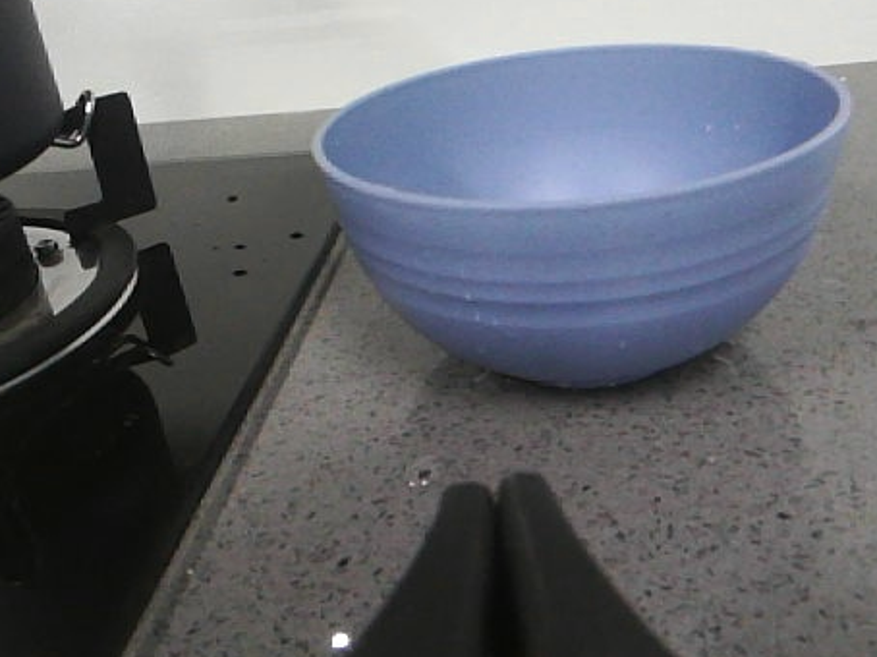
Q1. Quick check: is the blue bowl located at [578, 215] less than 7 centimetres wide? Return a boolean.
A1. False

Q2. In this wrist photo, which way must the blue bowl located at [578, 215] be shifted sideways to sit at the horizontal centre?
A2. Left

